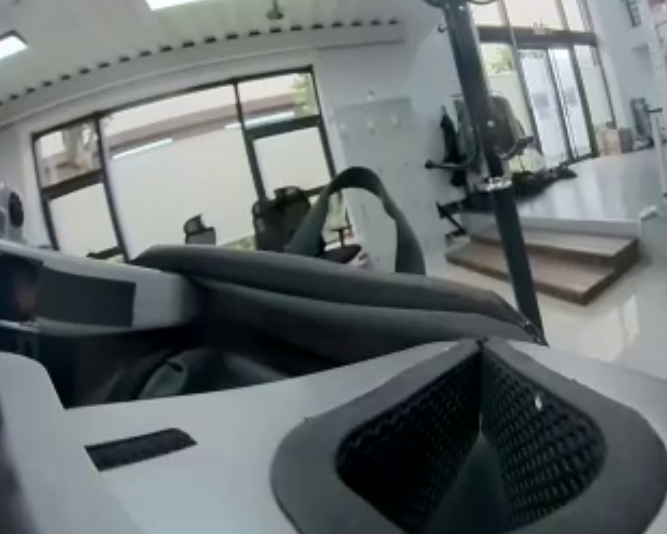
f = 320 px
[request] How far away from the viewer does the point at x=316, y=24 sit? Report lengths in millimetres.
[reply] Its depth is about 3111mm.
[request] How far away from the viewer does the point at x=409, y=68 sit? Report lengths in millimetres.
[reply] 3397mm from the camera.
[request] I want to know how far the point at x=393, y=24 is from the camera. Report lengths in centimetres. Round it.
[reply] It's roughly 321cm from the lens.
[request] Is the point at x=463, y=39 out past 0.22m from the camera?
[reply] yep
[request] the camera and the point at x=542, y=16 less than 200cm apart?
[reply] nope
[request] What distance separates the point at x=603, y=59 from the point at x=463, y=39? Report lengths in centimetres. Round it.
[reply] They're about 601cm apart.
